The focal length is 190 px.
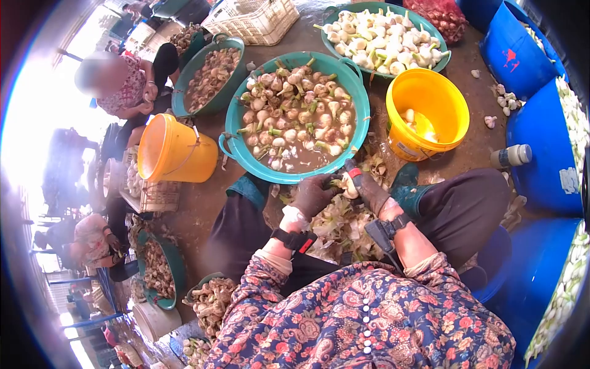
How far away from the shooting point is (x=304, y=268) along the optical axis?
1.371 feet

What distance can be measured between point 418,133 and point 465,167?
0.26 m

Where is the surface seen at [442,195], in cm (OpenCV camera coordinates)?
(29.8, 1.3, 34.6)

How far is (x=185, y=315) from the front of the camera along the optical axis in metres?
0.85

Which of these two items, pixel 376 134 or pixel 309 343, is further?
pixel 376 134

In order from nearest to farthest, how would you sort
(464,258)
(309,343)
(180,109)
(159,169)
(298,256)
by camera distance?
(309,343)
(464,258)
(298,256)
(159,169)
(180,109)

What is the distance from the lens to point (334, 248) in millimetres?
625

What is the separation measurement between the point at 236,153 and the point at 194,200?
1.639 ft

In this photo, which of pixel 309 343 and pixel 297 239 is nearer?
pixel 309 343

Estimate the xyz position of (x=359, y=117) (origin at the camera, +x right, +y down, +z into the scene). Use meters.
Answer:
(0.172, -0.241, 0.590)

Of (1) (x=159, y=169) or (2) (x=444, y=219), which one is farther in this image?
(1) (x=159, y=169)

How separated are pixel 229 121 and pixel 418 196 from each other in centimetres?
72.2

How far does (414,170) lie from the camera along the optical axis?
0.61m

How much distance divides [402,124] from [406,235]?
0.28m

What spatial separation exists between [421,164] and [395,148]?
13.4cm

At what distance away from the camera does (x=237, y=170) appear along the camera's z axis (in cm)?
84.2

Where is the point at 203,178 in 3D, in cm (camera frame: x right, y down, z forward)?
(-53.5, -5.8, 85.7)

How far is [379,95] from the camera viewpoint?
2.226 feet

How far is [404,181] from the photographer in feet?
1.99

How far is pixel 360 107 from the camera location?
1.891 feet

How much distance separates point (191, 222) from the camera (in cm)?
90.5

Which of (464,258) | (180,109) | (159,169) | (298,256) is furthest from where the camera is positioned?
(180,109)

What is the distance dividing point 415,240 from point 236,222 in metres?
0.44
